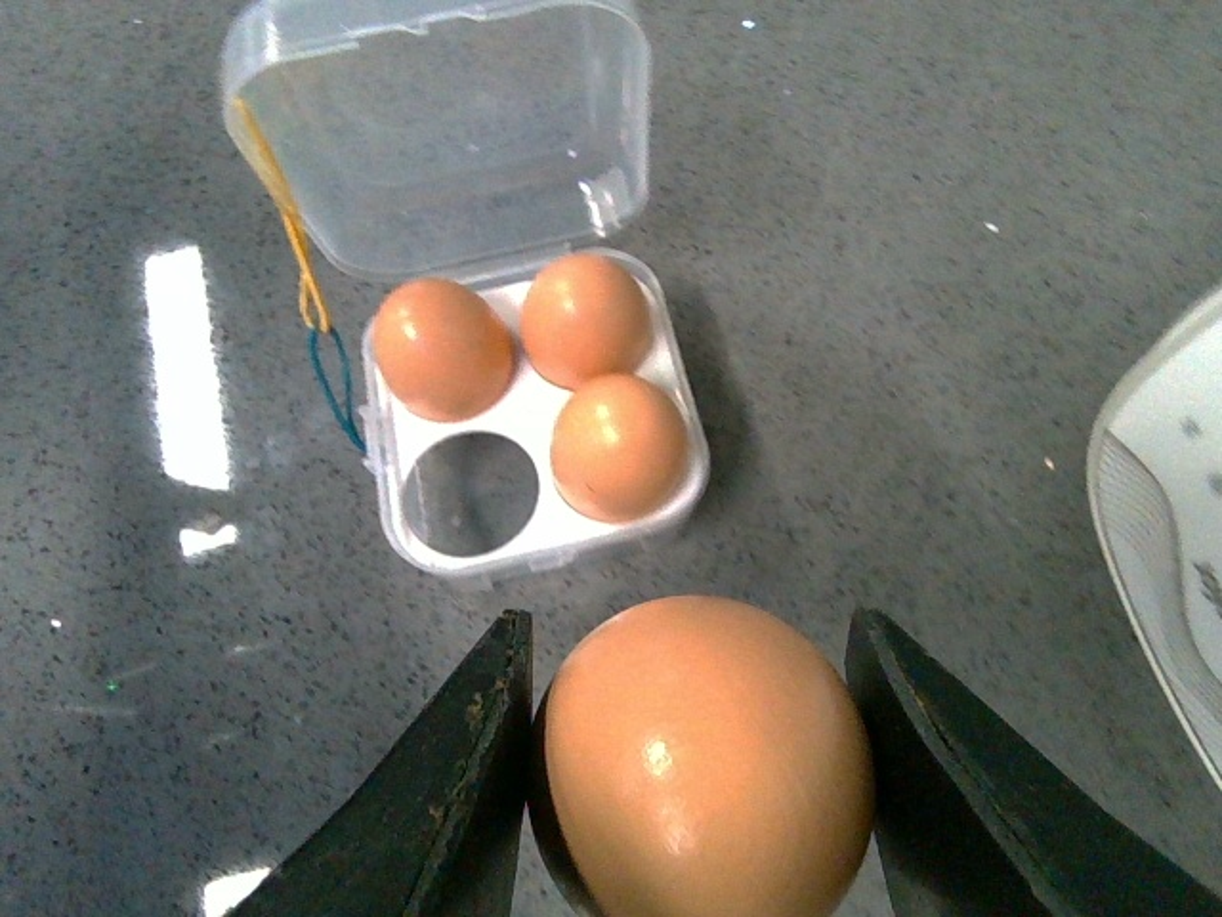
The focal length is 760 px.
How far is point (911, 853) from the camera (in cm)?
7.9
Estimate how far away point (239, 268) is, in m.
0.305
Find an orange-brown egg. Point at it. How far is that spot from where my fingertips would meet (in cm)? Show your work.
Where the fingertips would meet: at (671, 638), depth ≈ 10.0 cm
Orange-brown egg: at (443, 348), depth ≈ 22.2 cm
Ahead = object depth - fingertip depth = 22.2 - 10.0 = 12.2 cm
Right of the fingertips ≈ -5.7 cm
Down from the fingertips ≈ -5.7 cm
Distance = √(ahead² + right² + down²) = √(12.2² + (-5.7)² + (-5.7)²) = 14.6 cm
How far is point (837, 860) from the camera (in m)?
0.077
